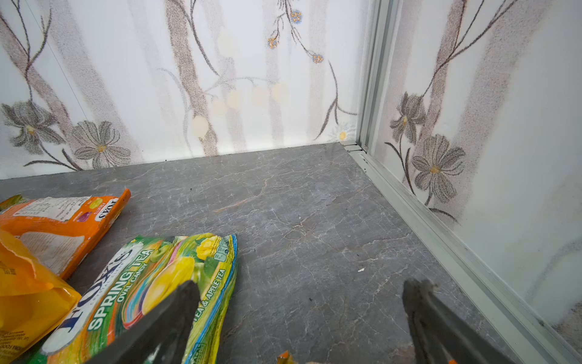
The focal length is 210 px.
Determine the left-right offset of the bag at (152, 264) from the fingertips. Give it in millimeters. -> left by 142
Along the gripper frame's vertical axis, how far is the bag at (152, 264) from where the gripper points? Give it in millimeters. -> down by 77
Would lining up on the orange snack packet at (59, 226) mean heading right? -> no
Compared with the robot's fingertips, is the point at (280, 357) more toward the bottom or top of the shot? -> bottom
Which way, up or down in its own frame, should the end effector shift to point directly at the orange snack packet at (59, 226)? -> down
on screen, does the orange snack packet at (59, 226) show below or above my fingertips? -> above
